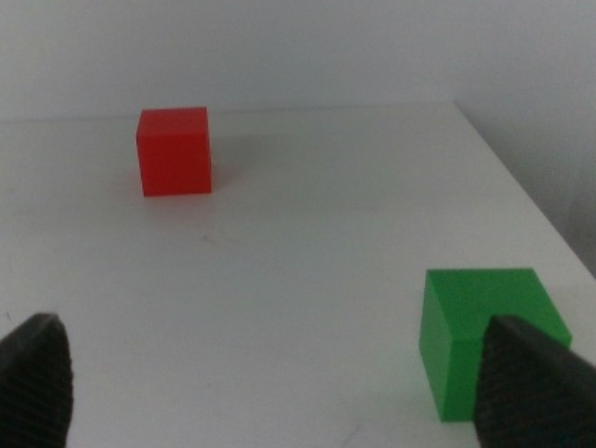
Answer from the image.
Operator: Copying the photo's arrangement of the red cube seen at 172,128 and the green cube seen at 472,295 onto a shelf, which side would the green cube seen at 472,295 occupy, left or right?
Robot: right
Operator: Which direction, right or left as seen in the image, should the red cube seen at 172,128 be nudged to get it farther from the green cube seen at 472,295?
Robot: left
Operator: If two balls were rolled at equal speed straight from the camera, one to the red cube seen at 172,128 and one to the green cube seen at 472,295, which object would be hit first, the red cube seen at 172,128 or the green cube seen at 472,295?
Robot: the green cube
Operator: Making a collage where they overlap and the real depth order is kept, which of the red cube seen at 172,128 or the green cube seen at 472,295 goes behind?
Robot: the red cube
